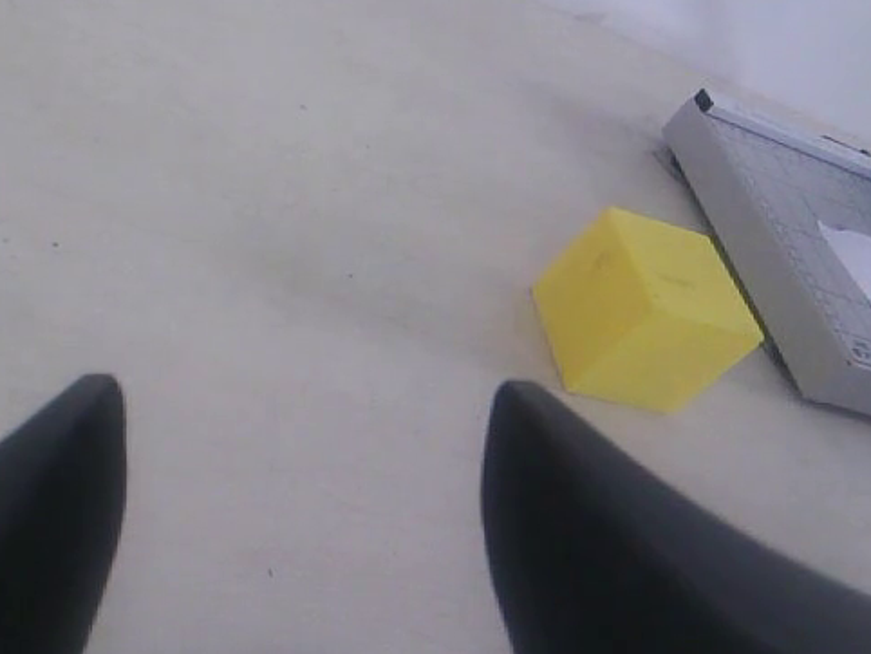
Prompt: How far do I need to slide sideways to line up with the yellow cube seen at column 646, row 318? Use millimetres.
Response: 139 mm right

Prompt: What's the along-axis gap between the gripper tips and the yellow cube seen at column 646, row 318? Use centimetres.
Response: 21.4 cm

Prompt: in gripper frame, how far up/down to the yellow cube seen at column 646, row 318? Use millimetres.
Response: 84 mm down

